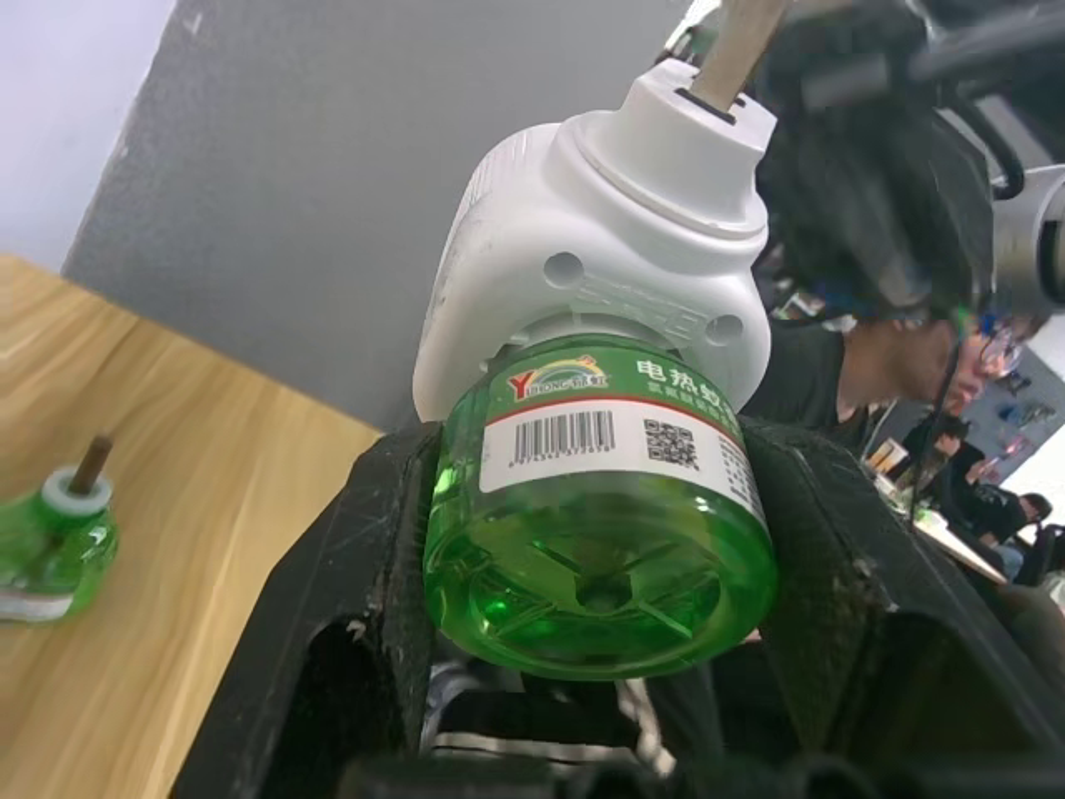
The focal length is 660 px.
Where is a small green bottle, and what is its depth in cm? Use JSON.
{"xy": [596, 545], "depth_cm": 7.2}
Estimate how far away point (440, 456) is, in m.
0.086
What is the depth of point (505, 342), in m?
0.100
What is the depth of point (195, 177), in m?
0.617
